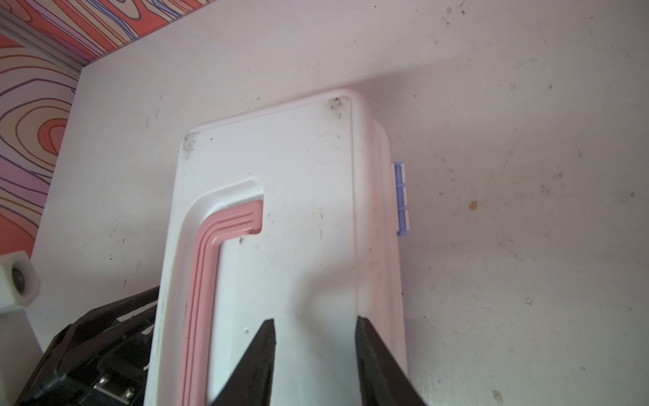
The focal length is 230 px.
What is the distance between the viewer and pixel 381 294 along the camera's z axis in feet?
0.345

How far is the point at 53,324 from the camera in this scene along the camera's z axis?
0.398 meters

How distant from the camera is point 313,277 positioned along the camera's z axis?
0.111m

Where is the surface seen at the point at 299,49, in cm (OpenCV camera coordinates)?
(-1.7, -19.9, 31.6)

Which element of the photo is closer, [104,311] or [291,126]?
[291,126]

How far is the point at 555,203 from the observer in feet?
0.591

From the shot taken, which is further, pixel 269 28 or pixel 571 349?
pixel 269 28

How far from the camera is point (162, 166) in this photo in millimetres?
374

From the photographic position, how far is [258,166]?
0.136 meters

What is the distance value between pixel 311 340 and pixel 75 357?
6.52 inches

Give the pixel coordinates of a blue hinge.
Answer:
(400, 199)

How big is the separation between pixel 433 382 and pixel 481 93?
9.67 inches

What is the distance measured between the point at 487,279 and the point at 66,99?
94.2cm

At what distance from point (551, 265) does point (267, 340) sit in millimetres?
220

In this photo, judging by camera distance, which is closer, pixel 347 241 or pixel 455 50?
pixel 347 241

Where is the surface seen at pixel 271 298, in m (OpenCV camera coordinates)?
(-0.021, 0.046, 0.117)

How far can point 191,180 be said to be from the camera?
157mm

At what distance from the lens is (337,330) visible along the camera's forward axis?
102mm
